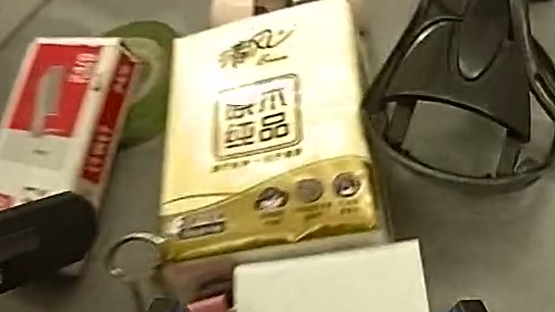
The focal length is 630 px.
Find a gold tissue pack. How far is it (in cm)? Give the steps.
Position in the image: (266, 163)
Edge pixels: (164, 161), (363, 132)
Apparent span = √((363 - 164)² + (161 - 132)²) = 201 px
True span ≈ 4.7 cm
Distance = focal length × true span / apparent span = 630 × 4.7 / 201 = 14.7 cm
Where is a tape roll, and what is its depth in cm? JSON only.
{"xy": [142, 122], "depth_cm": 18.6}
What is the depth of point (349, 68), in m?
0.143
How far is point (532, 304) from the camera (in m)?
0.134
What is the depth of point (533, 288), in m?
0.136
